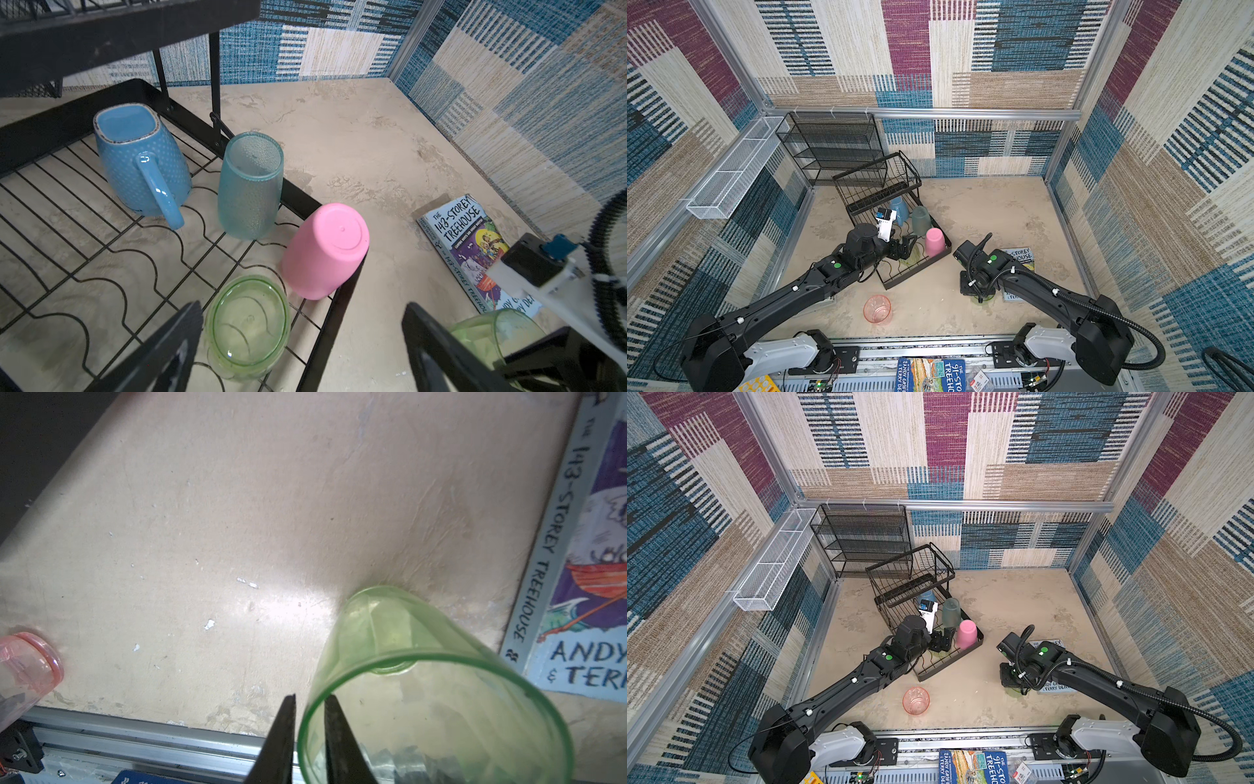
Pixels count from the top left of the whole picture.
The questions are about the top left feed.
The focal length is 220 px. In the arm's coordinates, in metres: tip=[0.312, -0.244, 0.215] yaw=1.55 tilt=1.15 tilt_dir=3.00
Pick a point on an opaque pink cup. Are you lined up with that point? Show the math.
Opaque pink cup: at (325, 252)
Spot straight below the gripper: (273, 338)
Offset right in the picture ≈ 0.041 m
Offset up in the picture ≈ 0.062 m
Picture right, in the arm's axes = (cos(yaw), sin(yaw)) = (cos(1.55), sin(1.55)) = (0.021, 1.000)
Picture up, in the arm's axes = (-sin(yaw), cos(yaw)) = (-1.000, 0.021)
Move = offset right * picture right + offset up * picture up = 0.041 * (0.021, 1.000) + 0.062 * (-1.000, 0.021) = (-0.061, 0.042) m
New position = tip + move = (0.312, -0.244) + (-0.061, 0.042) = (0.251, -0.202) m
Distance to move = sqrt((-0.061)^2 + 0.042^2) = 0.074 m
Lined up (within 0.02 m)? 0.074 >= 0.02, so no
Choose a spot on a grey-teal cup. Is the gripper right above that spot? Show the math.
Grey-teal cup: at (250, 187)
Spot straight below the gripper: (273, 338)
Offset right in the picture ≈ -0.034 m
Offset up in the picture ≈ 0.111 m
Picture right, in the arm's axes = (cos(yaw), sin(yaw)) = (cos(1.55), sin(1.55)) = (0.021, 1.000)
Picture up, in the arm's axes = (-sin(yaw), cos(yaw)) = (-1.000, 0.021)
Move = offset right * picture right + offset up * picture up = -0.034 * (0.021, 1.000) + 0.111 * (-1.000, 0.021) = (-0.112, -0.032) m
New position = tip + move = (0.312, -0.244) + (-0.112, -0.032) = (0.200, -0.276) m
Distance to move = sqrt((-0.112)^2 + (-0.032)^2) = 0.116 m
Lined up (within 0.02 m)? 0.116 >= 0.02, so no
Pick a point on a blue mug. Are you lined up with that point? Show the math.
Blue mug: at (139, 158)
Spot straight below the gripper: (273, 338)
Offset right in the picture ≈ -0.137 m
Offset up in the picture ≈ 0.128 m
Picture right, in the arm's axes = (cos(yaw), sin(yaw)) = (cos(1.55), sin(1.55)) = (0.021, 1.000)
Picture up, in the arm's axes = (-sin(yaw), cos(yaw)) = (-1.000, 0.021)
Move = offset right * picture right + offset up * picture up = -0.137 * (0.021, 1.000) + 0.128 * (-1.000, 0.021) = (-0.131, -0.134) m
New position = tip + move = (0.312, -0.244) + (-0.131, -0.134) = (0.181, -0.378) m
Distance to move = sqrt((-0.131)^2 + (-0.134)^2) = 0.187 m
Lined up (within 0.02 m)? 0.187 >= 0.02, so no
